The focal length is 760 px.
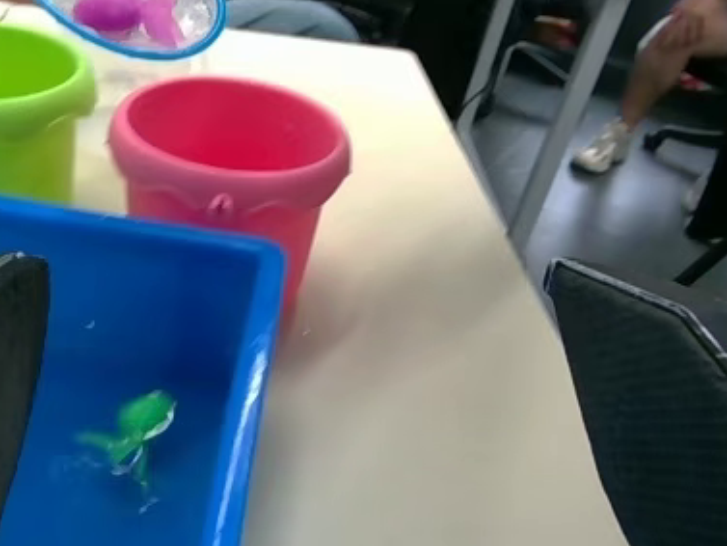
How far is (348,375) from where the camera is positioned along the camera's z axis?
0.367 m

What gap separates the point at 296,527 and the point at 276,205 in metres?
0.130

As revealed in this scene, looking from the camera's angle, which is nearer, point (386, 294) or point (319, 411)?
point (319, 411)

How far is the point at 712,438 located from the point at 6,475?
0.071m

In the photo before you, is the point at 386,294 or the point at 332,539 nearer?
the point at 332,539

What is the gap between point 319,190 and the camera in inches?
13.21

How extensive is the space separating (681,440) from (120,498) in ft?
0.743

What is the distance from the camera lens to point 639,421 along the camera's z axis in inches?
3.32

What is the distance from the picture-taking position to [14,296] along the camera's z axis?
81mm

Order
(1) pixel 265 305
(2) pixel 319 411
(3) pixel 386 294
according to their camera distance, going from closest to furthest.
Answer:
1. (1) pixel 265 305
2. (2) pixel 319 411
3. (3) pixel 386 294

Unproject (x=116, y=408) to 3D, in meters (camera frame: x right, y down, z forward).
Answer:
(-0.100, 0.054, 0.297)

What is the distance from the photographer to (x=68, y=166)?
0.382m

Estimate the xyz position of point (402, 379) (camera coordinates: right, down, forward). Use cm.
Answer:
(1.7, 5.1, 37.3)

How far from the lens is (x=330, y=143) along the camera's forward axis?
14.22 inches

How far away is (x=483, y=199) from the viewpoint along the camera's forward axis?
528 millimetres

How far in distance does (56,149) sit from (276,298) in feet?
0.561

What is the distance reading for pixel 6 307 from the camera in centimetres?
7.8

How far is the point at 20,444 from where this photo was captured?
0.281ft

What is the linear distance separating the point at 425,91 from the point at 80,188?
0.343m

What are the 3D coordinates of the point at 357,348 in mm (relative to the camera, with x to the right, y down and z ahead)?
(-5, 38, 385)

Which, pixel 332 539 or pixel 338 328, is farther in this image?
pixel 338 328

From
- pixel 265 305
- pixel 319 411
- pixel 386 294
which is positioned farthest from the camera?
pixel 386 294
